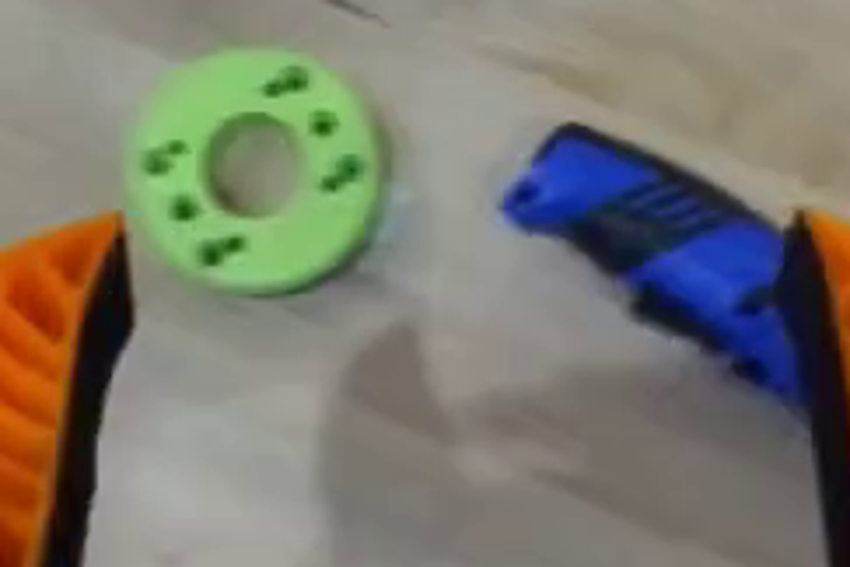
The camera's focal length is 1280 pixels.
Prompt: Determine whether the green disc is narrower than 5 centimetres. (Y/N)
Response: N

Prompt: From where this photo was taken, how far away is the green disc?
Response: 44.6 centimetres

